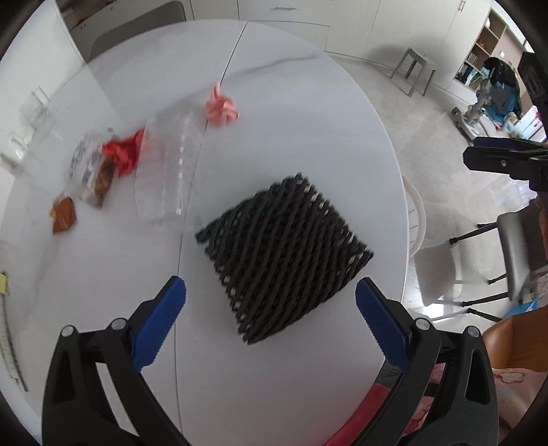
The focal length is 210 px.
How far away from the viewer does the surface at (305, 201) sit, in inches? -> 7.1
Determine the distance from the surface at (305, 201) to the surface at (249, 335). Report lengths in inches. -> 4.7
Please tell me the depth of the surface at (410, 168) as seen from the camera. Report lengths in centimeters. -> 110.0
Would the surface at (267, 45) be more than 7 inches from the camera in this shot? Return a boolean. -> True
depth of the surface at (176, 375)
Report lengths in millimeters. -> 152
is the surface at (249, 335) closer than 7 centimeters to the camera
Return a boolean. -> False
